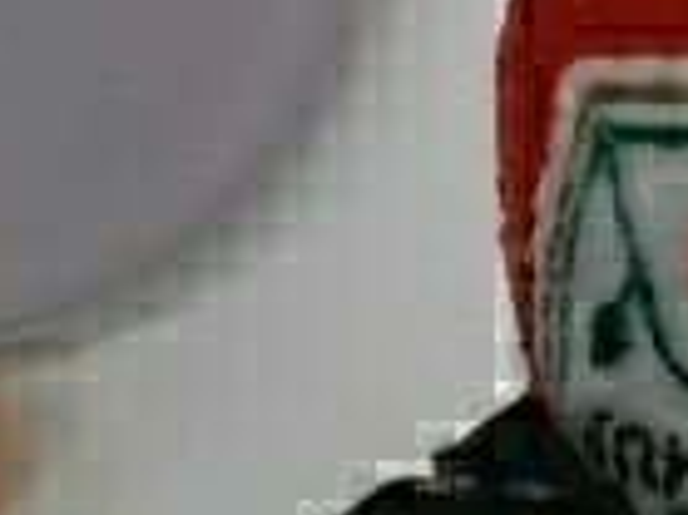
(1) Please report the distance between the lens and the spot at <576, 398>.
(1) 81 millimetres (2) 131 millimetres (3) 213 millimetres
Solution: (2)
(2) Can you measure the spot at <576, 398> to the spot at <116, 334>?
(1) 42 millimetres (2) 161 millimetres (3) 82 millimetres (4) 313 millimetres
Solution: (4)
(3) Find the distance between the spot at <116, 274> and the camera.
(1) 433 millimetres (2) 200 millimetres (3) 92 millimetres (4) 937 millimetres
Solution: (1)
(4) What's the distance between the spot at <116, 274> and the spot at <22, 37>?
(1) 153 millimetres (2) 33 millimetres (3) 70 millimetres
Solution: (3)
